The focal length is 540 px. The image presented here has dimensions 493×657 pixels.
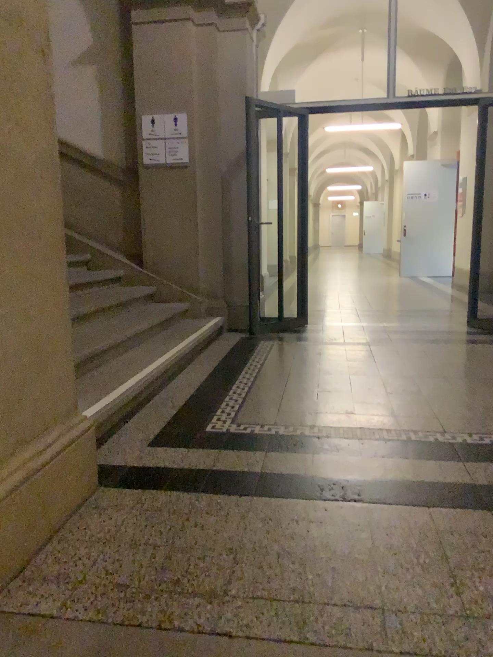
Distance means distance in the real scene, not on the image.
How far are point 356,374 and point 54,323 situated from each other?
2238 mm

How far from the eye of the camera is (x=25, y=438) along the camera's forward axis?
1.60 metres

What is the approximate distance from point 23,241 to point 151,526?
3.19 ft

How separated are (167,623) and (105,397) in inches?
56.9

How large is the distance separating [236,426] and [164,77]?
3564mm

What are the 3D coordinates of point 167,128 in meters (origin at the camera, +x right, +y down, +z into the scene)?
(-0.72, -1.76, 4.98)

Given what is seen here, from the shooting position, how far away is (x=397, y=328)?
488cm

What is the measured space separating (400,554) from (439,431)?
42.4 inches

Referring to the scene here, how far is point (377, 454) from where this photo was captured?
2283 mm

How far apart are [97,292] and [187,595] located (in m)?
3.25

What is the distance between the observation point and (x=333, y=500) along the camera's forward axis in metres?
1.90

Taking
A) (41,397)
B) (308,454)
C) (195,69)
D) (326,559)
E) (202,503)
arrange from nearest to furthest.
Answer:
1. (326,559)
2. (41,397)
3. (202,503)
4. (308,454)
5. (195,69)

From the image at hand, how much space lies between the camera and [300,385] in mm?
3344

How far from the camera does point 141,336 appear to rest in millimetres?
3988

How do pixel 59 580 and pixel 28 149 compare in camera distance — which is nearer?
pixel 59 580

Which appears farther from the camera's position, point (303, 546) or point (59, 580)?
point (303, 546)

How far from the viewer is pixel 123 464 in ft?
7.13

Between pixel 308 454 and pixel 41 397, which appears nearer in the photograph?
pixel 41 397

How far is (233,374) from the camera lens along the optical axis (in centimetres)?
359

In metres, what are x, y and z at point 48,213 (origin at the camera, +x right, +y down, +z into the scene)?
(-0.63, -0.34, 1.73)

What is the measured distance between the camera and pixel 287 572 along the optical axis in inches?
58.7

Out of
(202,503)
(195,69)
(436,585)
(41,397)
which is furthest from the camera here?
(195,69)

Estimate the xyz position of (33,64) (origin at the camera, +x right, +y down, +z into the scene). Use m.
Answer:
(-0.63, -0.76, 1.62)
